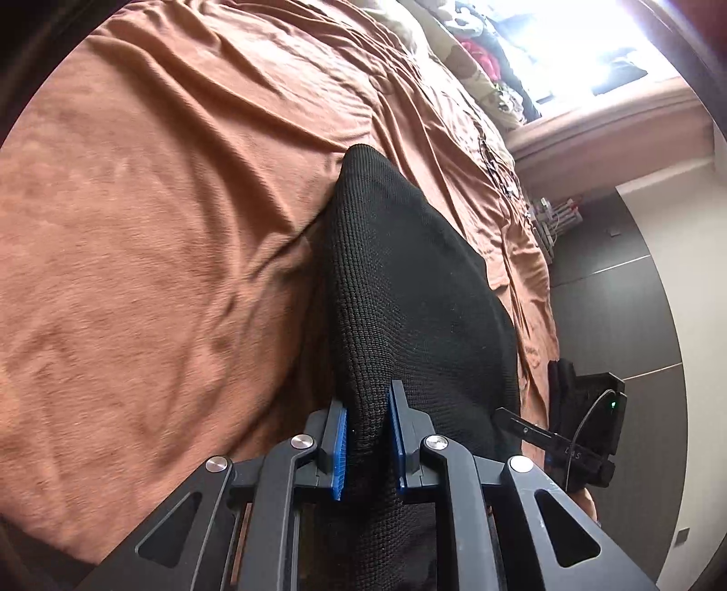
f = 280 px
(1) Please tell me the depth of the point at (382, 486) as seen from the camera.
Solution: ~10.0 centimeters
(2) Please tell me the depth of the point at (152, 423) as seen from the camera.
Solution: ~9.1 centimeters
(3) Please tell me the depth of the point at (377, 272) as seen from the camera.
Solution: ~14.8 centimeters
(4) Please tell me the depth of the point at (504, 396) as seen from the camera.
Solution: ~23.3 centimeters
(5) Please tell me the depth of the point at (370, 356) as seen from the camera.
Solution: ~12.2 centimeters
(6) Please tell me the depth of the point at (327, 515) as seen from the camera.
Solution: ~9.1 centimeters
